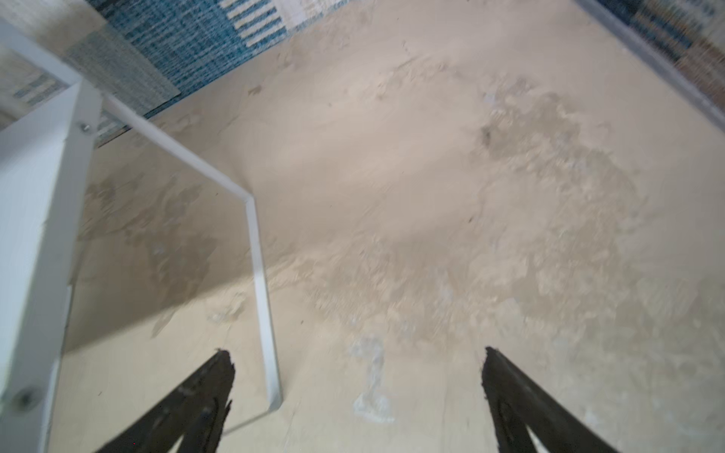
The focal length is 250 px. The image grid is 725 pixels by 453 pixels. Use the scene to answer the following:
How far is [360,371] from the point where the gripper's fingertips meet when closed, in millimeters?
130

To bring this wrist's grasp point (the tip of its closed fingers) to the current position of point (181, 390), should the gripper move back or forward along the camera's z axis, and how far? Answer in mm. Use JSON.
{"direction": "back", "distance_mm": 21}

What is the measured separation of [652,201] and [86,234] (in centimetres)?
64.2

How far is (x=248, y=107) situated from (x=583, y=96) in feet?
1.262

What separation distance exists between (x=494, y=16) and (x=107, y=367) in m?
0.571

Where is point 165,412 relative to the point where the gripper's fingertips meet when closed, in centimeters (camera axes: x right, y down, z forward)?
(-4.9, -0.5, -2.8)

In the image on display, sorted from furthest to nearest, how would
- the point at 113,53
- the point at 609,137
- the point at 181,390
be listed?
1. the point at 113,53
2. the point at 609,137
3. the point at 181,390

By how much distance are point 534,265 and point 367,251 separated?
13.6 centimetres

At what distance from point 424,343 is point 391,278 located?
55 mm

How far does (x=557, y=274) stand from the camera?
0.631 ft

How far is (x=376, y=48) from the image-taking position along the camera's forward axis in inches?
12.85

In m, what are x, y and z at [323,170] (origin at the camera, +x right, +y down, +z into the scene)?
(-0.039, -0.055, 0.286)

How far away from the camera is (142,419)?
2.52 inches

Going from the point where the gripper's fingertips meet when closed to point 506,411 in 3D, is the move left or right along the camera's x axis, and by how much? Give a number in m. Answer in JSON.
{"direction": "right", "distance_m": 0.049}

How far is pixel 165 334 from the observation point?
0.274 metres

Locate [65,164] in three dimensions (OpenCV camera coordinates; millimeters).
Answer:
(-148, -28, 128)

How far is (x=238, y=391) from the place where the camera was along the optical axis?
23.2 cm

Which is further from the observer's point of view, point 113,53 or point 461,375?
point 113,53

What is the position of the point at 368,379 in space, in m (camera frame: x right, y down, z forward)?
(0.008, 0.118, 0.205)

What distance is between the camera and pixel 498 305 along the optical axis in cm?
19.7

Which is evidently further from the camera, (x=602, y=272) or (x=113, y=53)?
(x=113, y=53)

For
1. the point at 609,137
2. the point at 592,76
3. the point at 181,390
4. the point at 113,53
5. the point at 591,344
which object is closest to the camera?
the point at 181,390

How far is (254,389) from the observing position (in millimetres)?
228

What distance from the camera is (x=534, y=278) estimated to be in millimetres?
196

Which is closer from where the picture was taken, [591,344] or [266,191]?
[591,344]

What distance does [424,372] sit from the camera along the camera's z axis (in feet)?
0.643

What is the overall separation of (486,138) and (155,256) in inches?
15.69
